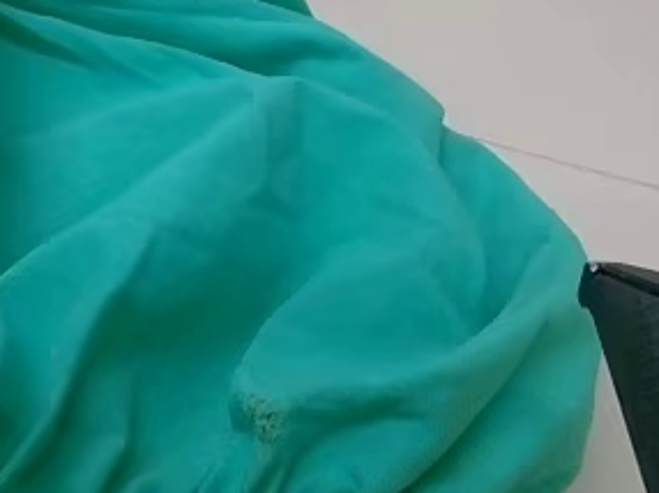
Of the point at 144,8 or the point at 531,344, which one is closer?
the point at 531,344

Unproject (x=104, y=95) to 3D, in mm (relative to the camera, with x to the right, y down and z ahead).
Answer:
(-47, -32, 187)

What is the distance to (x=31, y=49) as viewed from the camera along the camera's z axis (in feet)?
0.62

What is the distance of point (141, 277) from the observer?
0.13 meters

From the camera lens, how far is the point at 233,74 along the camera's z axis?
195 millimetres

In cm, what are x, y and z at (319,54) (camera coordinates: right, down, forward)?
(-0.3, -4.7, 22.4)

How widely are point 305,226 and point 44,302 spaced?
0.154 feet

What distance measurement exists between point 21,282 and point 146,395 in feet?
0.08

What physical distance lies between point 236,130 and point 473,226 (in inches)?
1.94

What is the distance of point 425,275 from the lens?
5.93 inches

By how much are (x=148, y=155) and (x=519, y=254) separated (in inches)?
2.77

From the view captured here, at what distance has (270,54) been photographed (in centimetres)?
22.2

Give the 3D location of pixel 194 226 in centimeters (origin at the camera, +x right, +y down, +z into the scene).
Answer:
(-2.0, -0.3, 13.6)

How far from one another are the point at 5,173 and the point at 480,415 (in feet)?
0.31

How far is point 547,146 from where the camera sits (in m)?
0.27

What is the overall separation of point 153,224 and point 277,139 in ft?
0.11

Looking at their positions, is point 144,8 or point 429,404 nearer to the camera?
point 429,404

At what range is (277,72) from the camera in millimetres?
223

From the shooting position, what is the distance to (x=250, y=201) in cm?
14.4

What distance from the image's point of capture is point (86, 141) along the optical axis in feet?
0.56
